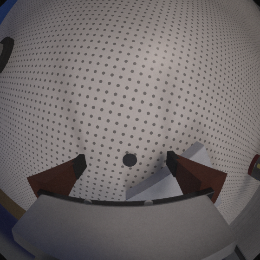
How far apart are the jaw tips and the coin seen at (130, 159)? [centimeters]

Around 1.1 cm, I'd say.

